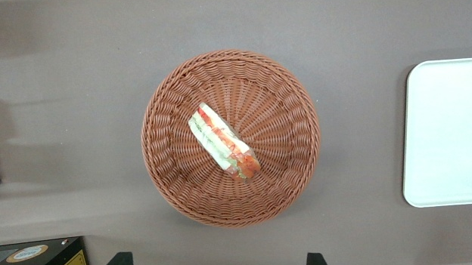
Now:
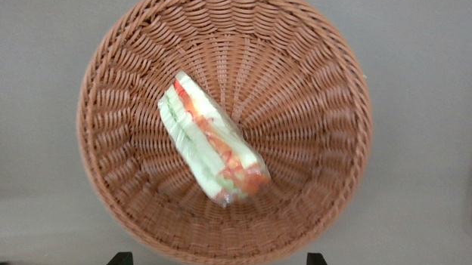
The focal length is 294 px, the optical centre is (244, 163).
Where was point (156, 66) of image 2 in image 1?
[186, 99]
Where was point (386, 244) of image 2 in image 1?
[344, 213]
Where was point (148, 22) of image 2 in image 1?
[184, 75]
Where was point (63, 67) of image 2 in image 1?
[128, 102]
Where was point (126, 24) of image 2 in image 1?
[172, 77]
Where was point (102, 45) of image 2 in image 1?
[158, 89]
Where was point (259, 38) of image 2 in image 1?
[249, 81]
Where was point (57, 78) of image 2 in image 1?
[123, 110]
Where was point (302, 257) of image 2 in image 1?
[286, 225]
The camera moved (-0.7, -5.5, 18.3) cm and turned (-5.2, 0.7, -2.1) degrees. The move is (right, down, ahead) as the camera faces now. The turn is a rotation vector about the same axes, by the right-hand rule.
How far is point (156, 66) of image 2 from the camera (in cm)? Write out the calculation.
In image 1: (186, 99)
Lens distortion: small
With the camera's turn undone = (186, 99) rotated by (5.2, -0.7, 2.1) degrees = (184, 68)
Disparity in x = 184 - 156 = 28 px
Pixels from centre = 184 - 244 = -60 px
Depth = (focal length * move right - pixels from centre * move ahead) / disparity = (294 * (-0.7) - (-60) * 18.3) / 28 = (-205.8 - (-1098)) / 28 = 892.2 / 28 = 31.9 cm
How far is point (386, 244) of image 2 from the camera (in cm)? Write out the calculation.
In image 1: (344, 213)
Lens distortion: small
With the camera's turn undone = (344, 213) rotated by (5.2, -0.7, 2.1) degrees = (337, 189)
Disparity in y = 189 - 244 = -55 px
Pixels from centre = 189 - 163 = 26 px
Depth = (focal length * move down - pixels from centre * move ahead) / disparity = (294 * (-5.5) - 26 * 18.3) / (-55) = (-1617 - 475.8) / (-55) = -2092.8 / (-55) = 38.1 cm
